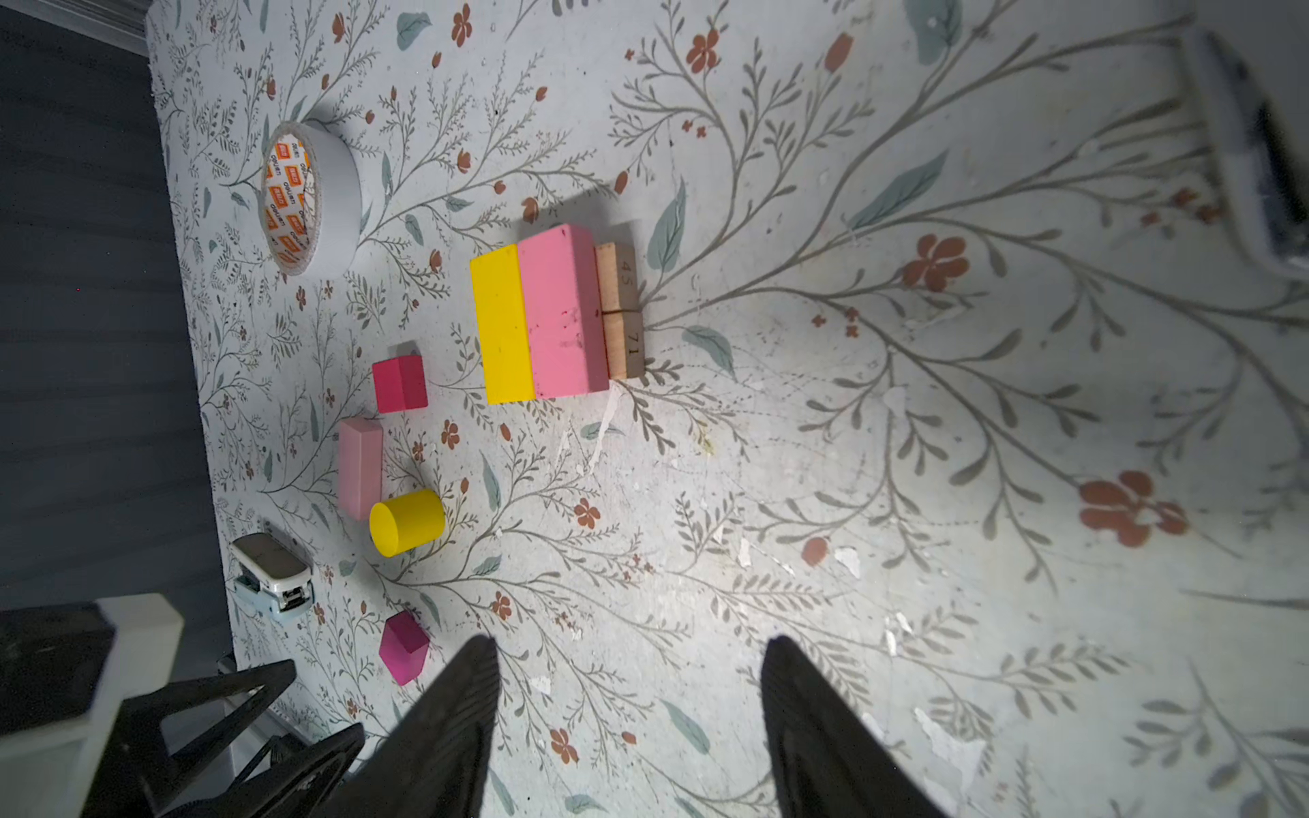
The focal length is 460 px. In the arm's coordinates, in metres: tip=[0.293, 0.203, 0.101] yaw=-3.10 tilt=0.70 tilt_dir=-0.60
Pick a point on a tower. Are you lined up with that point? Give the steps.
Tower: pixel (547, 311)
Spot straight below the gripper: (765, 528)
Gap right in the image ≈ -0.078 m
Gap up in the image ≈ 0.076 m
Image right, in the arm's axes = (cos(yaw), sin(yaw)) = (cos(-3.10), sin(-3.10)) = (-0.999, -0.042)
Image up, in the arm's axes = (-sin(yaw), cos(yaw)) = (0.042, -0.999)
Move = gap right · image right + gap up · image up = -0.078 · (-0.999, -0.042) + 0.076 · (0.042, -0.999) = (0.081, -0.073) m
Goal = tip + move = (0.293, 0.203) + (0.081, -0.073) = (0.374, 0.130) m
Length of the move = √(0.081² + (-0.073)²) = 0.109 m
Lined up (within 0.02 m)? 0.109 ≥ 0.02, so no
